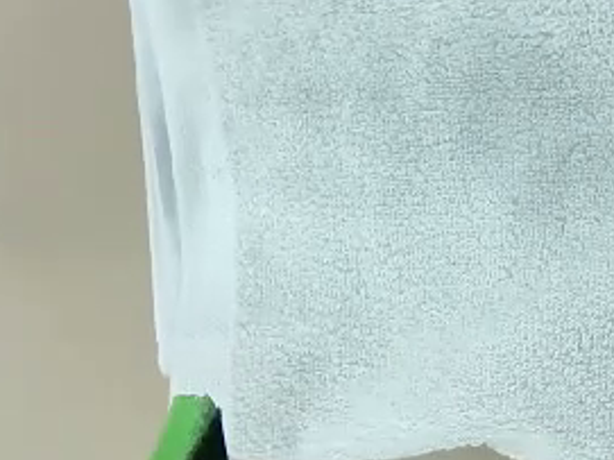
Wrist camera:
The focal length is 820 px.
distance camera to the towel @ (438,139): 21.3 centimeters.
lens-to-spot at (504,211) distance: 20.7 centimeters.
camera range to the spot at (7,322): 33.8 centimeters.
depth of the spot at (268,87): 23.0 centimeters.
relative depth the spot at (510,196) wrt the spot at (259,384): -3.1 centimeters.
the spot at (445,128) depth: 21.2 centimeters.
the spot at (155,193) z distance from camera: 26.7 centimeters.
